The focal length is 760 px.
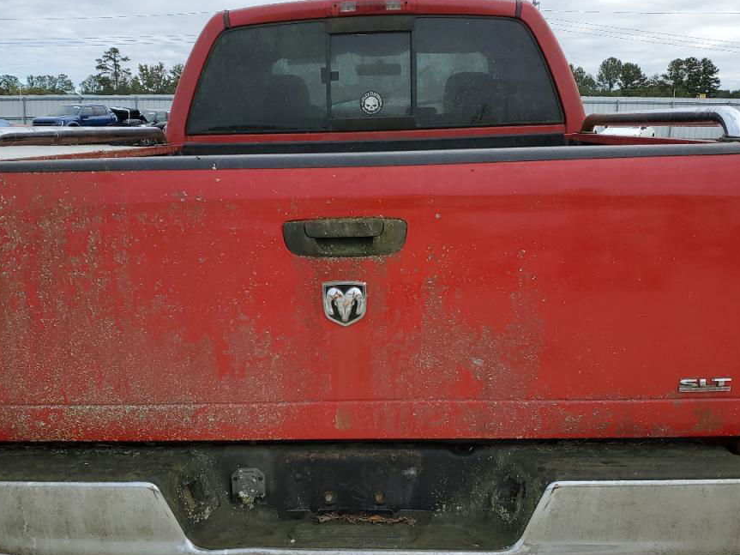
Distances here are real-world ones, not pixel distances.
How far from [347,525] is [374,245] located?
2.61 ft

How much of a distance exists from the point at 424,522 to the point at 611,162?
112 centimetres

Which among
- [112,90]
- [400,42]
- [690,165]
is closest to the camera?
[690,165]

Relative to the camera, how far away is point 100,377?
2.10 meters

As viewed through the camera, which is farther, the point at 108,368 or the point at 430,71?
the point at 430,71

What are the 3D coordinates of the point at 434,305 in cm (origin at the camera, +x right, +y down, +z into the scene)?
(17, 8, 203)

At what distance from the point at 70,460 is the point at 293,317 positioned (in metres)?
0.76

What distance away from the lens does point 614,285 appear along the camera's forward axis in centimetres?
202

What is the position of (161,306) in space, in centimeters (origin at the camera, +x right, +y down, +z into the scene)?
(-57, 8, 205)

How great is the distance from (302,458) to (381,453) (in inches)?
8.9

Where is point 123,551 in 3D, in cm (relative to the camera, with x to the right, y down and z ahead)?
(-67, 74, 203)

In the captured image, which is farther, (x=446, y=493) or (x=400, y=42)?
(x=400, y=42)

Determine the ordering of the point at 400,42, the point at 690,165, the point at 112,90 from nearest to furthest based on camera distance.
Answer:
the point at 690,165 < the point at 400,42 < the point at 112,90

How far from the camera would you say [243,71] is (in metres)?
3.95

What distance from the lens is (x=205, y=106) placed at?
397 centimetres

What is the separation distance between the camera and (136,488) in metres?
1.97

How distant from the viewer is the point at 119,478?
2010 millimetres

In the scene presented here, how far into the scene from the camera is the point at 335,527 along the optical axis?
2122mm

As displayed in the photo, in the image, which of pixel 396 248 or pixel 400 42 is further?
pixel 400 42

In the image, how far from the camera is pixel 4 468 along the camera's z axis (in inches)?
82.4

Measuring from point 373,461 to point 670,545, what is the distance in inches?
32.2

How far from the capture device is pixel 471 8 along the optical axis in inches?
152

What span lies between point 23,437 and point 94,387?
0.90ft
